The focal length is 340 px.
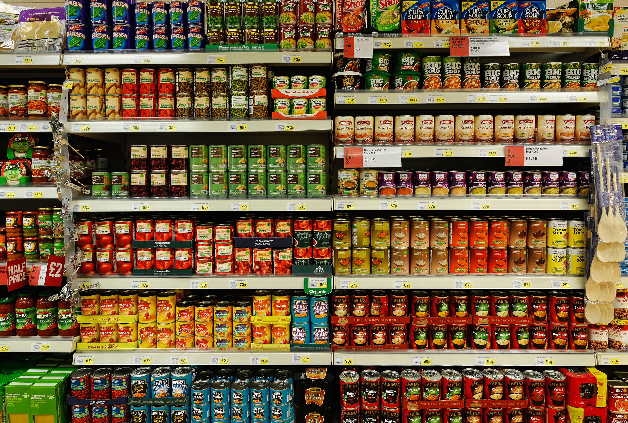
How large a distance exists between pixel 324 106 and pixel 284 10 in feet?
2.05

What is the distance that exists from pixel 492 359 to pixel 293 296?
124cm

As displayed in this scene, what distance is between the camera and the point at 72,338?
2.10 meters

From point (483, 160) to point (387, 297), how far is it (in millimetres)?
1332

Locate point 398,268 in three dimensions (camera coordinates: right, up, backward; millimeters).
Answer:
(507, -340, -2055)

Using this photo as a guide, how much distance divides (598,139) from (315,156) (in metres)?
1.63

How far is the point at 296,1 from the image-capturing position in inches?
81.2

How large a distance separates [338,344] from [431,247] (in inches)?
32.2

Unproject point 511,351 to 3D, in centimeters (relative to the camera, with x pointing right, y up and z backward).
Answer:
(119, -84, -206)

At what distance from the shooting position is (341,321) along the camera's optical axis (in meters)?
2.04

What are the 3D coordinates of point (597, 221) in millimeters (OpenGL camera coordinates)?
(1626, -58, -1969)

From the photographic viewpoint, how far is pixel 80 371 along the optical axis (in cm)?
206

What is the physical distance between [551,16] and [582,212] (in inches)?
49.5

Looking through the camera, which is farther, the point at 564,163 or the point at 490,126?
the point at 564,163

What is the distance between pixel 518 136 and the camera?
205 cm

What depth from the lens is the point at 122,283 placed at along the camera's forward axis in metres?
2.05

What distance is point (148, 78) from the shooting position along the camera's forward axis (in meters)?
2.06

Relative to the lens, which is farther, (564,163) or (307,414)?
(564,163)

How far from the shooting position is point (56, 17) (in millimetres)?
2139

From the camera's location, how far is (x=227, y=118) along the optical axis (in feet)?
6.77
